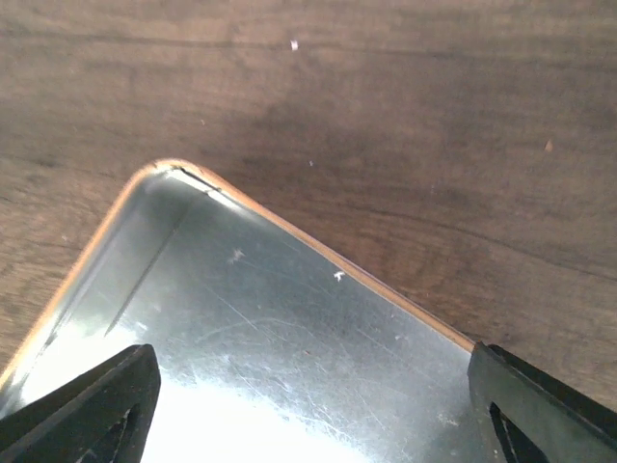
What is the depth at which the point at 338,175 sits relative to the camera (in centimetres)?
18.6

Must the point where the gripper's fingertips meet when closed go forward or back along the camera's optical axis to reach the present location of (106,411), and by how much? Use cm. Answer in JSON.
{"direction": "back", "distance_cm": 2.2}

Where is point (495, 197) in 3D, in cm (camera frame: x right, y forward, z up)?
(8.8, 17.5, 1.6)

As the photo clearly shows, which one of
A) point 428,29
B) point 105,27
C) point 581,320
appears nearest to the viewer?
point 581,320

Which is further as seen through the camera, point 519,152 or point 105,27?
point 105,27

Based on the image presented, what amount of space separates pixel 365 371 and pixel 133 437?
0.11 metres

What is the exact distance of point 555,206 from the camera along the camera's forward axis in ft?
0.56

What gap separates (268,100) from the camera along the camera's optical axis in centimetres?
19.4

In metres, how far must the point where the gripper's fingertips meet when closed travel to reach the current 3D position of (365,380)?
0.09

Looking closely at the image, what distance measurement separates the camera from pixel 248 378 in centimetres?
18.1

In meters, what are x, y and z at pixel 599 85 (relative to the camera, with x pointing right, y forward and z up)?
(0.137, 0.174, 0.068)

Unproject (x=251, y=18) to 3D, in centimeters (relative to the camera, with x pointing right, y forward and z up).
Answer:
(-3.0, 20.0, 11.4)

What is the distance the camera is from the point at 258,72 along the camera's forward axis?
0.20 metres

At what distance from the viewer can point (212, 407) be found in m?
0.18

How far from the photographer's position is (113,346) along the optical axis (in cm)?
19.1

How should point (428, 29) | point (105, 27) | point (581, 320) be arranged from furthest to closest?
1. point (105, 27)
2. point (428, 29)
3. point (581, 320)

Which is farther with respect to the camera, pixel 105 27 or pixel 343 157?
pixel 105 27

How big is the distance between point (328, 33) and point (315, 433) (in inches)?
7.80

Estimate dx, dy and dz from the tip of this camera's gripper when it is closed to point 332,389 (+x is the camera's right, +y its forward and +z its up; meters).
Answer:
(0.010, 0.080, -0.039)

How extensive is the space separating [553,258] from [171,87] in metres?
0.21

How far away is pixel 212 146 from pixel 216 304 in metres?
0.08

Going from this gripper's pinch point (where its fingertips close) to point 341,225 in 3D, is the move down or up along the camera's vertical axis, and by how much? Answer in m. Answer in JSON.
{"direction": "up", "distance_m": 0.037}

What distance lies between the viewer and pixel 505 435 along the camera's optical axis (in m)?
0.08

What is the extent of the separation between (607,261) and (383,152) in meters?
0.11

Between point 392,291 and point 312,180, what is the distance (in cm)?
6.6

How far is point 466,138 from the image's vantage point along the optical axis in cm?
18.0

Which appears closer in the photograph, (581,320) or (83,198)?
(581,320)
